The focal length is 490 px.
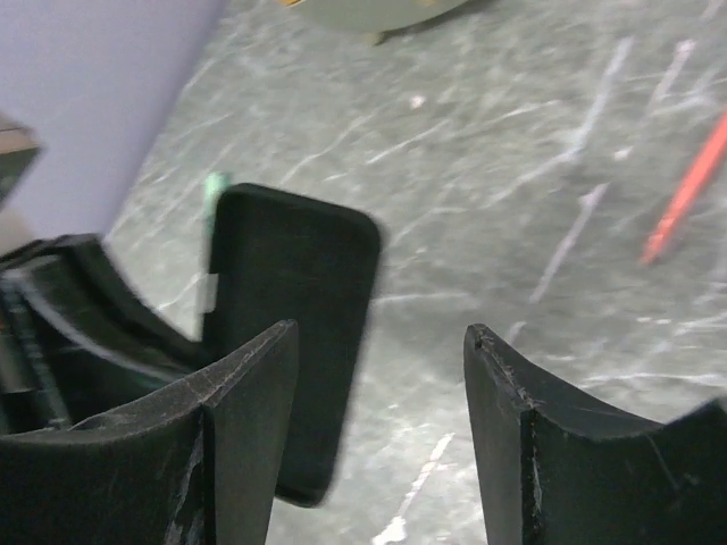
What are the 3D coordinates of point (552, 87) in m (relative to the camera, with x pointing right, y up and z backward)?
(0.146, 0.143, -0.369)

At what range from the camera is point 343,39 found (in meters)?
0.49

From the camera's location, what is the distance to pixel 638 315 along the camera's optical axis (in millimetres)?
310

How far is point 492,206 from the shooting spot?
0.38 meters

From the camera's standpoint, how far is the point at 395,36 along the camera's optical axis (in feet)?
1.51

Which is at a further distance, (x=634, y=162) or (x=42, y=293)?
(x=634, y=162)

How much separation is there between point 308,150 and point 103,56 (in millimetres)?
272

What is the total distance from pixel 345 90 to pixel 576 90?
21.9cm

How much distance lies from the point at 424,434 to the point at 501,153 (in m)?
0.23

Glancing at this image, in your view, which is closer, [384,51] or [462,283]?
[462,283]

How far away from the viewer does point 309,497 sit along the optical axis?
0.797 feet

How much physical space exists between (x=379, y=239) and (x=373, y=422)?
0.24 metres

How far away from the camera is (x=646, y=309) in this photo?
1.012ft

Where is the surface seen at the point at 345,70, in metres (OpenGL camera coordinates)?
(-0.017, 0.198, -0.486)

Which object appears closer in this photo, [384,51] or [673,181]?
[673,181]

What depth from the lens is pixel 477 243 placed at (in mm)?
380

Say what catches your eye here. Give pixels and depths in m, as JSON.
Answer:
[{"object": "phone", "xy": [297, 307], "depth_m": 0.219}]

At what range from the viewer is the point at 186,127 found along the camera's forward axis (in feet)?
1.98
